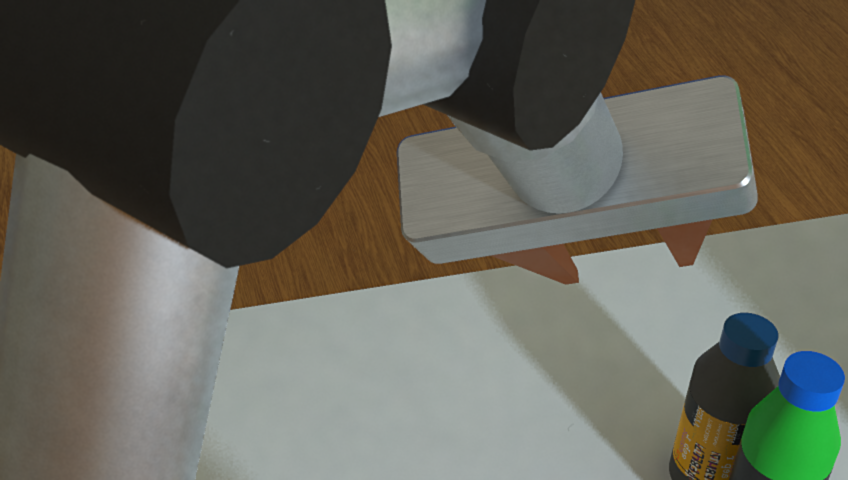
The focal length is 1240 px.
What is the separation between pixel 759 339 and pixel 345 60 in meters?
0.46

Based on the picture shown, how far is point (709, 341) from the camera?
0.85 m

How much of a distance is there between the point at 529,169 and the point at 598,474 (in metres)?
0.35

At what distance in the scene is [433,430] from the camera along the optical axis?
77.6 centimetres

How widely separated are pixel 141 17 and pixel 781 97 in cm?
274.8

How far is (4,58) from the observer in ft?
0.84

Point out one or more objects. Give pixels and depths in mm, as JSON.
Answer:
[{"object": "bottle", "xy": [724, 398], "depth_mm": 688}]

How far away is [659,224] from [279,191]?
0.895 ft

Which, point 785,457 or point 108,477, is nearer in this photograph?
point 108,477

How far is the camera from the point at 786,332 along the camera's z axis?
0.86 metres

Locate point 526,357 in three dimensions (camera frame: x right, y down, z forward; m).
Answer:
(0.069, 0.079, 0.830)

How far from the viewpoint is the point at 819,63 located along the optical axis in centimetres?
295.5

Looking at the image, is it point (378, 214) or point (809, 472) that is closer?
point (809, 472)

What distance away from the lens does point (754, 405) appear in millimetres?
687

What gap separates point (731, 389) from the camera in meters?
0.69

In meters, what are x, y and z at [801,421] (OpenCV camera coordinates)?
(0.190, 0.092, 0.625)

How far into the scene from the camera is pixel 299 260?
2.31m

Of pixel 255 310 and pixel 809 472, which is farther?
pixel 255 310
